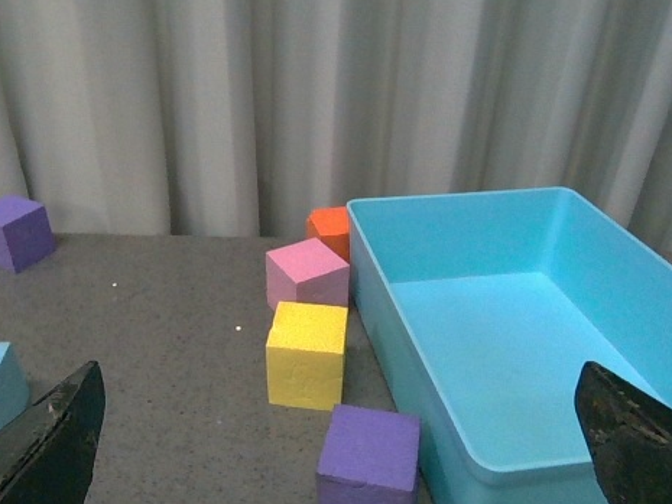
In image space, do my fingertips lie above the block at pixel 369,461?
Yes
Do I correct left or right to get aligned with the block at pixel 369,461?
Right
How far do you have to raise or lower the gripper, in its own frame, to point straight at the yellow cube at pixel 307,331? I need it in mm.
Down: 211 mm
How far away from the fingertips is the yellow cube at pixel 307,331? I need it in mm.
Around 351 mm
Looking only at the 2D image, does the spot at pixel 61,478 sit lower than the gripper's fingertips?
Yes
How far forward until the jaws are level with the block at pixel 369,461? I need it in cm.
Around 16.1 cm
